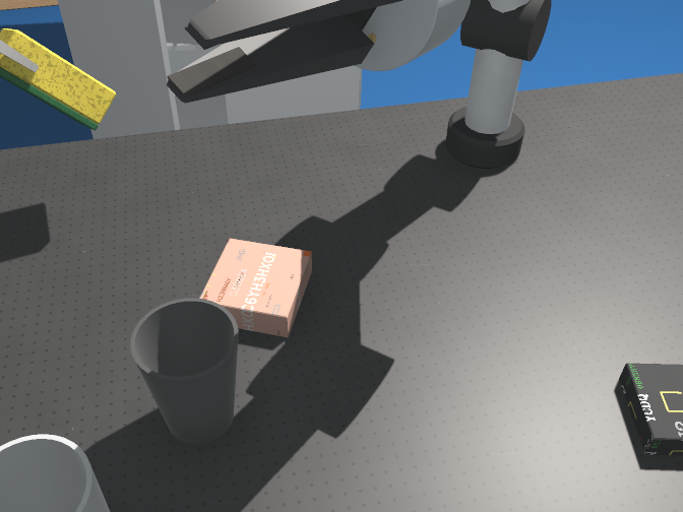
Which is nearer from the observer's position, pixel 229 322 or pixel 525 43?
pixel 229 322

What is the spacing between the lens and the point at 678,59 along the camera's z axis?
7.316ft

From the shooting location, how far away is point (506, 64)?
27.73 inches

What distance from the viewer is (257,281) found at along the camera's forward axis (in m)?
0.60

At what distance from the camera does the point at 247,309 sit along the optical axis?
0.58 m

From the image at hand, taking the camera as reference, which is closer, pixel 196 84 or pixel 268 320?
pixel 196 84

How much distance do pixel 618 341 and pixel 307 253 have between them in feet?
0.88

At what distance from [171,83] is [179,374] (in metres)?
0.29

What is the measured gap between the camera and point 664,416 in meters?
0.52

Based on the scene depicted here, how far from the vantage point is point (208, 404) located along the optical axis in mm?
479

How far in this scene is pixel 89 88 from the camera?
616 mm

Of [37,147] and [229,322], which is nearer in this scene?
[229,322]

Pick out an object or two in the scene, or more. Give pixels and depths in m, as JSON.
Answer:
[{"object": "cup", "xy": [187, 352], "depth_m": 0.524}, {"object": "sponge", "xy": [52, 79], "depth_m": 0.596}, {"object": "box", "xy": [260, 284], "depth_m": 0.601}]

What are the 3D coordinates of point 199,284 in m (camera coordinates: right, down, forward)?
(-0.128, 0.026, 0.636)

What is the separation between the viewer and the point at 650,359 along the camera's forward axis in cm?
58.5

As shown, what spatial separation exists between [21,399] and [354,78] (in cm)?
131.7

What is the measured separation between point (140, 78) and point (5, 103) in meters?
0.77

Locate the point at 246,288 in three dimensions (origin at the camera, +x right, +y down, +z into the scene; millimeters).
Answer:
(-81, 27, 598)
